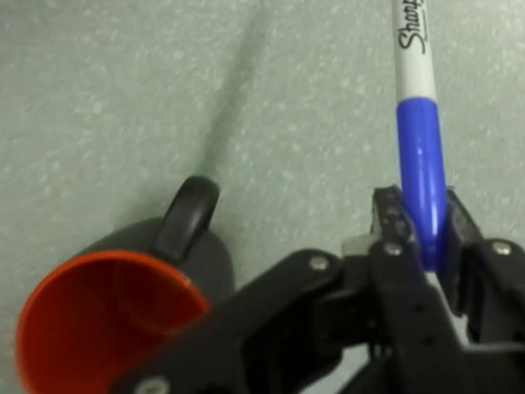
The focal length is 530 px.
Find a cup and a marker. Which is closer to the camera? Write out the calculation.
Cup: at (142, 282), depth ~ 29.2 cm
Marker: at (418, 109), depth ~ 15.8 cm
Comparison: 15.8 < 29.2
Closer to the camera: marker
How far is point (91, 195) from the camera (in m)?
0.30
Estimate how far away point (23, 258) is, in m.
0.31
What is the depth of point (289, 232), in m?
0.31
